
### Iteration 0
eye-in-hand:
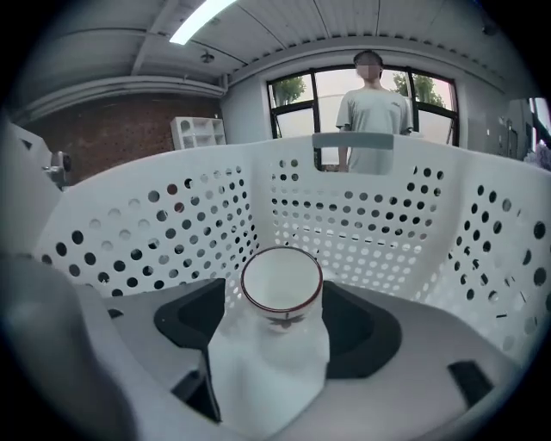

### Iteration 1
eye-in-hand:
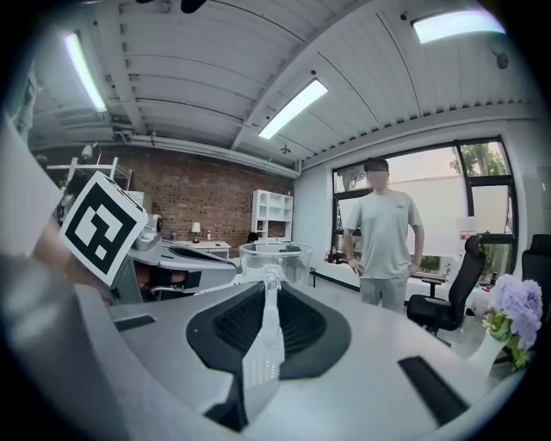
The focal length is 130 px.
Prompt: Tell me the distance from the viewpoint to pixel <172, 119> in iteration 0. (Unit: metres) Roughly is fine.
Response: It's about 1.6 m away.

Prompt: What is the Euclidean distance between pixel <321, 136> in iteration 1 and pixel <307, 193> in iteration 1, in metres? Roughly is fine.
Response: Close to 1.4 m.


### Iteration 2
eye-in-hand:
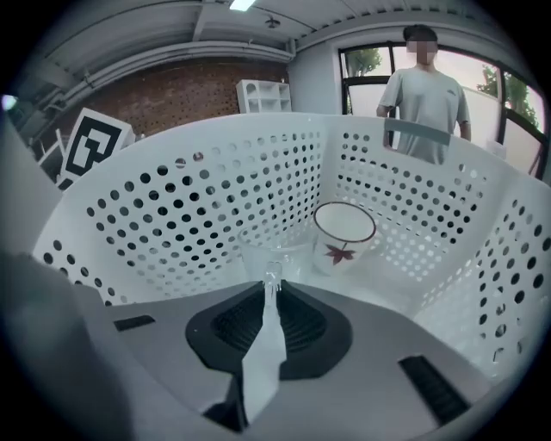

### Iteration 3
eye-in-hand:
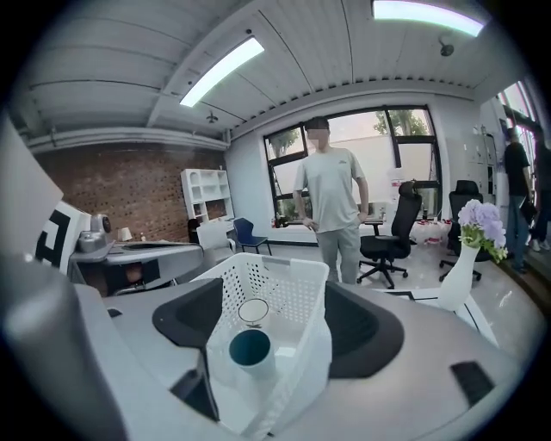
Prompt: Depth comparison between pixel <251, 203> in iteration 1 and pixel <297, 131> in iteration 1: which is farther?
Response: I think pixel <251, 203> in iteration 1.

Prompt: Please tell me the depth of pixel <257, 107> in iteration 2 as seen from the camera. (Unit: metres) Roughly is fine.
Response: Around 1.9 m.

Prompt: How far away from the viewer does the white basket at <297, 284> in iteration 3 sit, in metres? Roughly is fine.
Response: About 0.3 m from the camera.

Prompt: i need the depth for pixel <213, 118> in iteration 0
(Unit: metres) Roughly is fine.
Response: Its depth is about 2.2 m.

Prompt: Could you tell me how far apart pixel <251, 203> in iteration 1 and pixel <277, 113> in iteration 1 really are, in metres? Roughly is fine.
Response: Just about 2.0 m.

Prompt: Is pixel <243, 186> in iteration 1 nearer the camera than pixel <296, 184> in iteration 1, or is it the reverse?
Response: That would be pixel <243, 186> in iteration 1.

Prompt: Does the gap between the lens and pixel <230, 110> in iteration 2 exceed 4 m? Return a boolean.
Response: False

